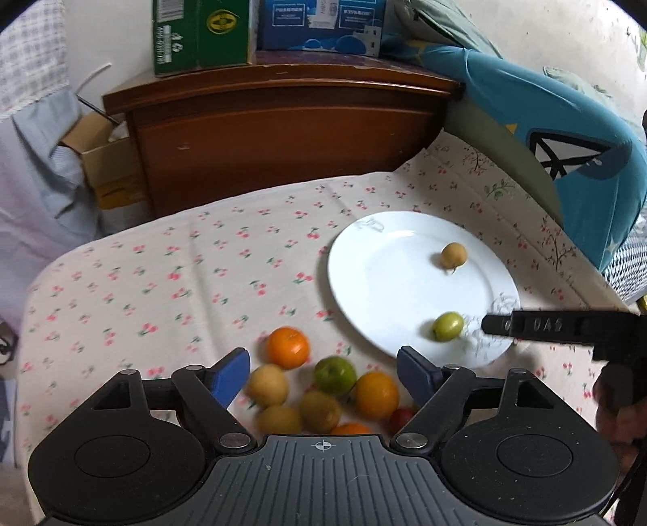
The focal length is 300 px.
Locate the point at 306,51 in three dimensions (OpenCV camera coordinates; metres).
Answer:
(-0.034, -0.428, 0.449)

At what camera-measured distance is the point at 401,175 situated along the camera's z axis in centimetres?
42.8

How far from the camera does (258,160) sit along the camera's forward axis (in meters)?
0.383

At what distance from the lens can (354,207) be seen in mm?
371

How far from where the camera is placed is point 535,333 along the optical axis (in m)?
0.155

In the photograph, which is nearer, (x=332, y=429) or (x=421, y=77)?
(x=332, y=429)

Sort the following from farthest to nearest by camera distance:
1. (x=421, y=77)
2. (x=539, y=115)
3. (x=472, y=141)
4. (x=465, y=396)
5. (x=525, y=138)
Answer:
(x=472, y=141) → (x=421, y=77) → (x=525, y=138) → (x=539, y=115) → (x=465, y=396)

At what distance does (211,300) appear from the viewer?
26.0cm

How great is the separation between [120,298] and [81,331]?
54 millimetres

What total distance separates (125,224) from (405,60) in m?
0.631

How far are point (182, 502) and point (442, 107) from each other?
50.8cm

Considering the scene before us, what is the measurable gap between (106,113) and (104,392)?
35.2cm

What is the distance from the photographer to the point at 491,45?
1.182 feet

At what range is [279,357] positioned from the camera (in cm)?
21.1

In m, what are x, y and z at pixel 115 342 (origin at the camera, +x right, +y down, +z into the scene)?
(-0.187, 0.056, 0.218)

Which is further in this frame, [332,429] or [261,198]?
[261,198]

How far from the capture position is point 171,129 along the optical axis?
1.010 ft

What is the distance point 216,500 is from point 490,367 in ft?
0.838

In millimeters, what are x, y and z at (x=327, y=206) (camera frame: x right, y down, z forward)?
(3, -90, 367)

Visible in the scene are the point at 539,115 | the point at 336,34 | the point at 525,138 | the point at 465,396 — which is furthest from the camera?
the point at 336,34

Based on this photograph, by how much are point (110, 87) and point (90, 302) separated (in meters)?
0.632

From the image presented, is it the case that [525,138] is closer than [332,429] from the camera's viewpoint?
No

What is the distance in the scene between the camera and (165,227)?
31.7cm
